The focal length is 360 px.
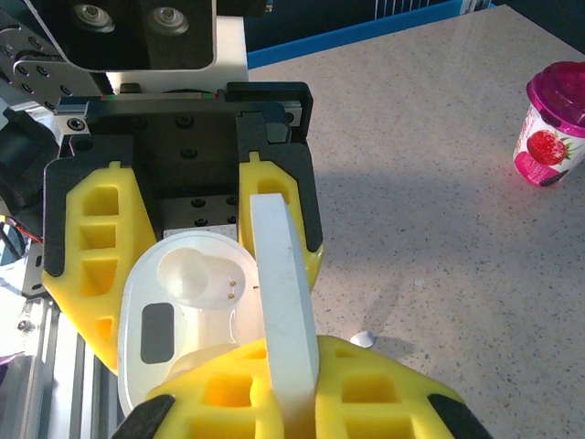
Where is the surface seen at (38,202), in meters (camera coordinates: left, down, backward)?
(0.271, -0.022, -0.376)

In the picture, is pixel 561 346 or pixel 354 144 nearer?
pixel 561 346

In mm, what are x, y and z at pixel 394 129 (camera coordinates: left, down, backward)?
(-139, -129, -493)

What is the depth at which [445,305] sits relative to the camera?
1.122 ft

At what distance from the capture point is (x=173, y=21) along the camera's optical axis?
89 mm

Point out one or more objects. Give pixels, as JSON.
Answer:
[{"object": "tiny white earbud", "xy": [363, 339]}]

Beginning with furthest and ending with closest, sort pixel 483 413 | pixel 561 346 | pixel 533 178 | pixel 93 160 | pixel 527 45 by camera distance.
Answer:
pixel 527 45
pixel 533 178
pixel 561 346
pixel 483 413
pixel 93 160

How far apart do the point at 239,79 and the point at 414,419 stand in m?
0.130

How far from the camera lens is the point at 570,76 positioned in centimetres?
35.1

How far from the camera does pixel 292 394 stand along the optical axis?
2.52 inches

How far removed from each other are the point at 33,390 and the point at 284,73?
0.541 m

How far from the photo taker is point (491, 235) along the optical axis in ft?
1.252

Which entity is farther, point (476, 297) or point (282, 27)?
point (282, 27)

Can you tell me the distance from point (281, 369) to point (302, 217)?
0.062m

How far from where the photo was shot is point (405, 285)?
35.8cm

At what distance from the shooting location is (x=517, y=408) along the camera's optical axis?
28.7cm

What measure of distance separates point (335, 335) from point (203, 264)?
0.263 metres

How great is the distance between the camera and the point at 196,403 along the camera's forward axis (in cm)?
6.1
